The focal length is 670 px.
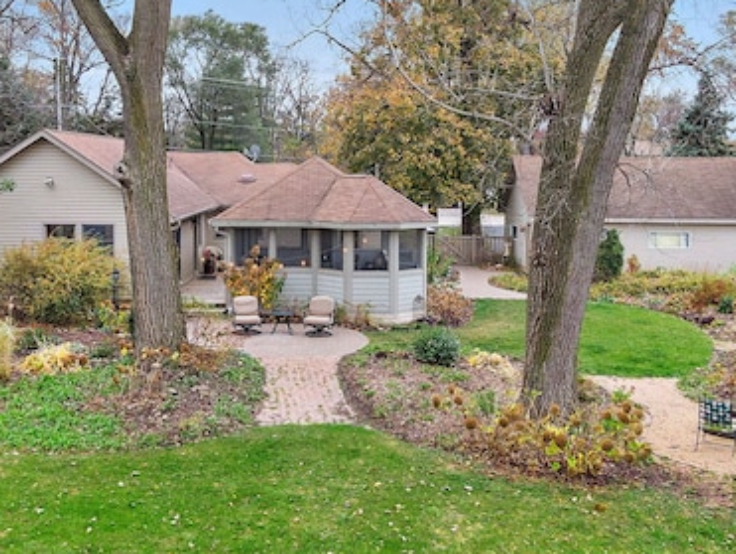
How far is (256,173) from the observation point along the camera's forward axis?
26.6 metres

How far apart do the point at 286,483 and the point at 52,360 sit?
5605 millimetres

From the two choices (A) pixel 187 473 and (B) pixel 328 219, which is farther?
(B) pixel 328 219

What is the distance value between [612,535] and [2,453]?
6.24 metres

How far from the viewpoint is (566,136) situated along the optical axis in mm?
7771

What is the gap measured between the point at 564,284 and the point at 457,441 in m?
2.20

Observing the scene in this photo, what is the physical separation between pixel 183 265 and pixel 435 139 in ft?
31.9

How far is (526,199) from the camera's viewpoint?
2466 centimetres

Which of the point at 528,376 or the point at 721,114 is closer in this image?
the point at 528,376

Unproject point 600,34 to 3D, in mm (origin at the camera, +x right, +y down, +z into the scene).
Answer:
(2618, -2742, 7443)

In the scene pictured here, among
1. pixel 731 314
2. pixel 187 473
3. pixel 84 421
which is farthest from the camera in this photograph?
pixel 731 314

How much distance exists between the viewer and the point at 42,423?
809 centimetres

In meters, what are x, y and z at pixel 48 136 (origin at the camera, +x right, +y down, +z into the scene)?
(-8.00, -3.54, 16.32)

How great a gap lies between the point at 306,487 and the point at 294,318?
9041mm

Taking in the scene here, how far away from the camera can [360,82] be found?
79.9ft

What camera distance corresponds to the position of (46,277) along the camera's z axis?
13.9m

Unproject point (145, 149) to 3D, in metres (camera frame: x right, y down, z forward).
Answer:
(-3.39, -1.94, 9.98)

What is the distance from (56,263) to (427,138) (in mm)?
13672

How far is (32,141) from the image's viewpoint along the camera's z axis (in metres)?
16.4

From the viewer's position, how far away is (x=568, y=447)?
6.99 metres

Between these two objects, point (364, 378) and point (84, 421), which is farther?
point (364, 378)

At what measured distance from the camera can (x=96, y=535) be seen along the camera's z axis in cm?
553

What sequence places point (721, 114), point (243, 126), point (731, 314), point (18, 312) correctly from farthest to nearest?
point (243, 126), point (721, 114), point (731, 314), point (18, 312)
